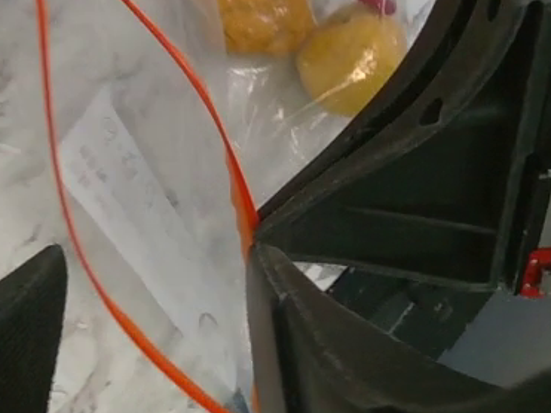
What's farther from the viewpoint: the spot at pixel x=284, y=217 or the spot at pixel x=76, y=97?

the spot at pixel x=76, y=97

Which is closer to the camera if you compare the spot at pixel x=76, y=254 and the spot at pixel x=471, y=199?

the spot at pixel x=471, y=199

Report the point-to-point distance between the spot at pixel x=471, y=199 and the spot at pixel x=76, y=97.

about 18.2 centimeters

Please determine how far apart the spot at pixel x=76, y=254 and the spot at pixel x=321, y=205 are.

about 14.4 centimeters

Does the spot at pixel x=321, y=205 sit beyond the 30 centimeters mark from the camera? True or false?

false

